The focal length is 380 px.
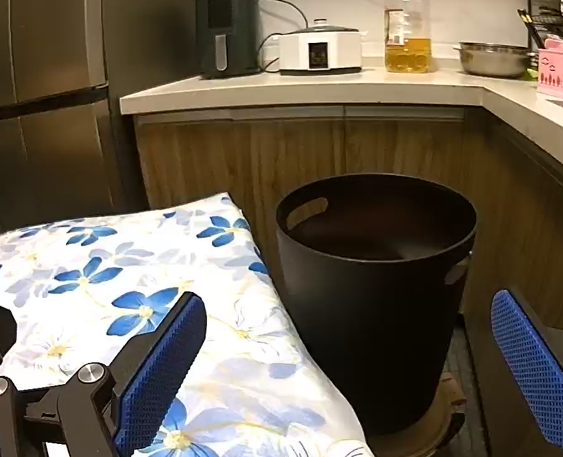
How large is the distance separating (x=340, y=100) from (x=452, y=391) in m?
0.684

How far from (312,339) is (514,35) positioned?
1385 millimetres

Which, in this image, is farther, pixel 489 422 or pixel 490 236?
pixel 490 236

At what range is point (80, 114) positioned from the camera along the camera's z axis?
3.013 feet

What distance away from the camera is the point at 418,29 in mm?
1036

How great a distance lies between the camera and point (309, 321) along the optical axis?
391 millimetres

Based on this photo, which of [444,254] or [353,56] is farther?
[353,56]

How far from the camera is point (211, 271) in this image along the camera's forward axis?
0.473m

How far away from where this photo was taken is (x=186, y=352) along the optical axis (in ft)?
0.349

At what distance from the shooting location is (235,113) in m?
0.955

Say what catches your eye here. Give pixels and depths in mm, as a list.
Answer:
- black bin (376, 289): 325 mm

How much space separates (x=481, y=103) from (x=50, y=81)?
1.162 m

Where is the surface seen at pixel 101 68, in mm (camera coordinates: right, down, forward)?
(-517, -417, 899)

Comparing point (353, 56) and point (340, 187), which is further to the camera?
point (353, 56)

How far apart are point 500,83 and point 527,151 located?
0.379 m

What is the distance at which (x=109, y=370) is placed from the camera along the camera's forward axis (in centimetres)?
8.0

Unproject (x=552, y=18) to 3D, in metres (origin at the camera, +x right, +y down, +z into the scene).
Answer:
(0.924, -0.733, 0.925)

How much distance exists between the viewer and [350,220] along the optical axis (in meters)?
0.531
